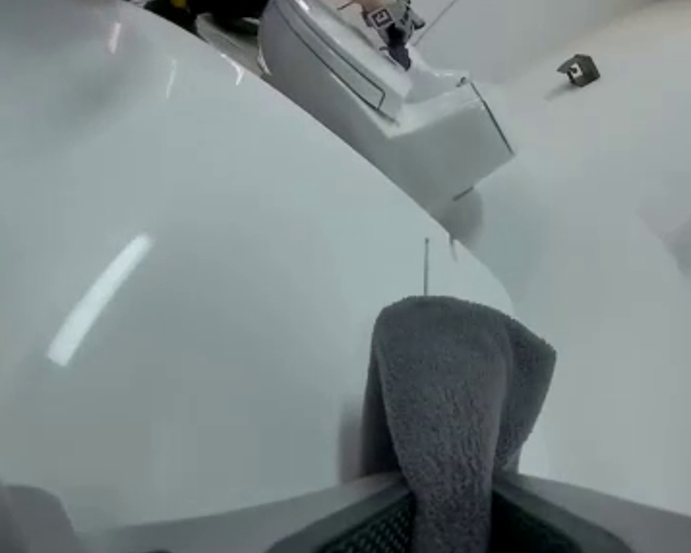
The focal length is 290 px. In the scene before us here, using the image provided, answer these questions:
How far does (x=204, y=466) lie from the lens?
0.326ft

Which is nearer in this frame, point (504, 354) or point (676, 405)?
point (504, 354)

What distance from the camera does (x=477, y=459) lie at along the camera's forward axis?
0.076 metres

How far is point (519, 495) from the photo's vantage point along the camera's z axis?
0.193 feet

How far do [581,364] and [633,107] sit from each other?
893 mm

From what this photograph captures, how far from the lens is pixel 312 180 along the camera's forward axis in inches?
9.15

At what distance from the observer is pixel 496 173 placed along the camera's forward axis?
0.959 m

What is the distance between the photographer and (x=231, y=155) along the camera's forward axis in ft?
0.641

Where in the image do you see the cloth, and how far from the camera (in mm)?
[448, 474], 76 mm

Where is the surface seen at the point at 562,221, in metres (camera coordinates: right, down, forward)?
(0.482, -0.149, 0.555)

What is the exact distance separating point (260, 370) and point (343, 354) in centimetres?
4.8

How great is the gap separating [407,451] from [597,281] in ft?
1.708

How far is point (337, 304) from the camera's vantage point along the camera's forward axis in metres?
0.184

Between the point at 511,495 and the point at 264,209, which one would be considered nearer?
the point at 511,495

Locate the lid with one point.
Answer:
(117, 263)

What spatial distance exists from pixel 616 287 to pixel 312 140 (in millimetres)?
498

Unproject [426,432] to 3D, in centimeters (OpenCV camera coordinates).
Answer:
(2.5, 5.1, 8.6)

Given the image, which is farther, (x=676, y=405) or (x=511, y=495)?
(x=676, y=405)

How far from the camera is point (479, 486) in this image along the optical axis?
70mm
